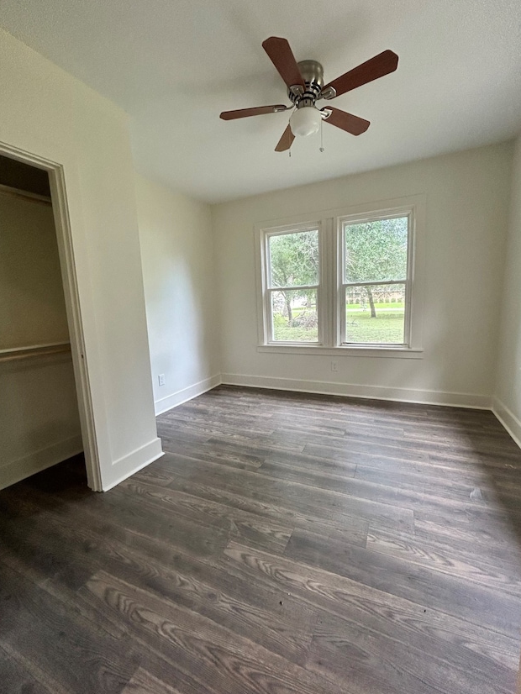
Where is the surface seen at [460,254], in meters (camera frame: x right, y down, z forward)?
(2.09, -0.98, 2.88)

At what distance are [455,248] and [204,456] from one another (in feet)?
10.6

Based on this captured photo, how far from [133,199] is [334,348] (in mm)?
2666

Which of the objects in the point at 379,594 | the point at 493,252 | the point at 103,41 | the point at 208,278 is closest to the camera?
the point at 379,594

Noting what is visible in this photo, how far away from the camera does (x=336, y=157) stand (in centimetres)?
272

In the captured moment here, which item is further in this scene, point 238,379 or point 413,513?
point 238,379

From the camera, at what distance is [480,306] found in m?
2.88

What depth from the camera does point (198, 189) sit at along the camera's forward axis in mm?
3397

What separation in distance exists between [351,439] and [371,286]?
6.01 feet

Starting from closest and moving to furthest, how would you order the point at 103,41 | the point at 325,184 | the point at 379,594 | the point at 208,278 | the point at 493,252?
1. the point at 379,594
2. the point at 103,41
3. the point at 493,252
4. the point at 325,184
5. the point at 208,278

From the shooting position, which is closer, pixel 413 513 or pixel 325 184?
pixel 413 513

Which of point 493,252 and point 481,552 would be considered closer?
point 481,552

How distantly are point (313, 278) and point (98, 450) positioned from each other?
2940 mm

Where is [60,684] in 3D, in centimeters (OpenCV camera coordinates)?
(-67, 113, 95)

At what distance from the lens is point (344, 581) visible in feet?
4.14

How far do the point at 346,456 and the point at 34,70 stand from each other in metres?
3.16

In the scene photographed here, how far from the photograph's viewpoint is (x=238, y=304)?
407 centimetres

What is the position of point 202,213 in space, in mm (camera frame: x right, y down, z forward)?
(-816, -1873, 3850)

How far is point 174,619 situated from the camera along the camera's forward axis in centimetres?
113

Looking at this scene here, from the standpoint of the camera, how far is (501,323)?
2810 mm

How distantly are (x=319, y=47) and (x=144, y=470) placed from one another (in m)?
2.98

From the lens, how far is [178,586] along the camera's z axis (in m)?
1.27

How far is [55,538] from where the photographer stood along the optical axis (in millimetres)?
1542
